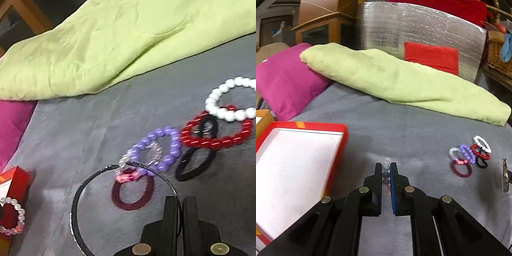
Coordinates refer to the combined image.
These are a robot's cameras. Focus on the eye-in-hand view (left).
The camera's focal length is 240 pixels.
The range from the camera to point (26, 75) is 50 centimeters.
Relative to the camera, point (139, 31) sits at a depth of 37 centimeters.
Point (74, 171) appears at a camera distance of 32 centimeters.
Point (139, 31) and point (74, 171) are 25 centimeters apart.
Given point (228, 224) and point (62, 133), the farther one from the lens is point (62, 133).
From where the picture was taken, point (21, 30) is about 96 centimeters away.
